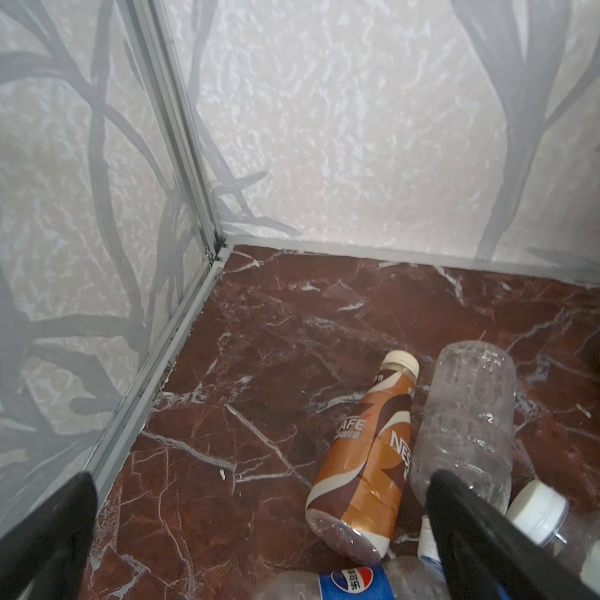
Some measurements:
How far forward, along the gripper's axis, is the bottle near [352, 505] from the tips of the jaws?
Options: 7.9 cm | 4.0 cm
7.9 cm
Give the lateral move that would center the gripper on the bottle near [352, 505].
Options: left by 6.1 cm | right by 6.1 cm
right by 6.1 cm
